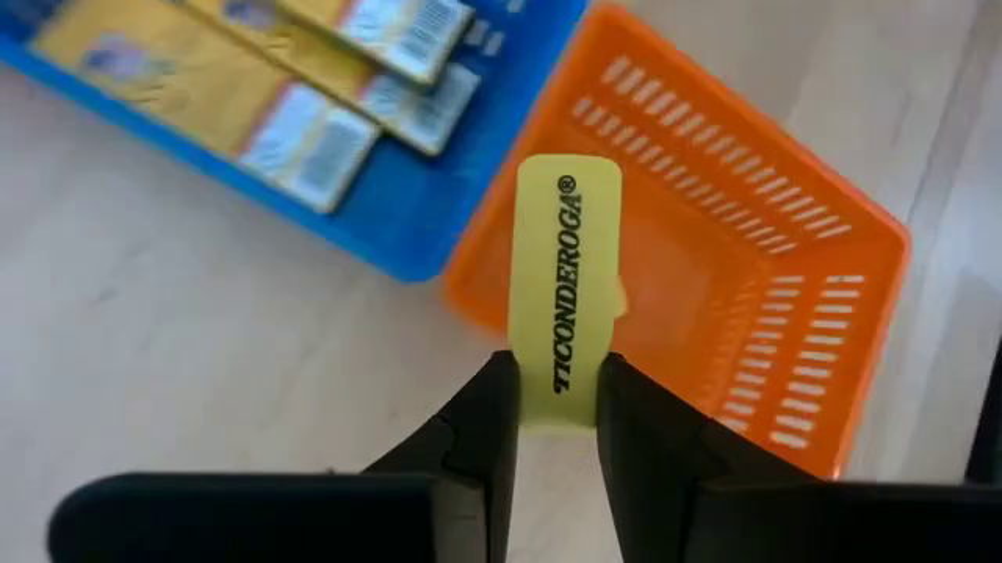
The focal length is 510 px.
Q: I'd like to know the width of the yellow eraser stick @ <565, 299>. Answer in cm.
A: 2.2 centimeters
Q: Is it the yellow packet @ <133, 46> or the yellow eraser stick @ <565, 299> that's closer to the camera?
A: the yellow eraser stick
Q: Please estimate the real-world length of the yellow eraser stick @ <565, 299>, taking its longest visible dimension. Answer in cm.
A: 5.4 centimeters
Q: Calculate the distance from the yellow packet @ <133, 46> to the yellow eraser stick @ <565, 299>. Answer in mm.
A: 167 millimeters
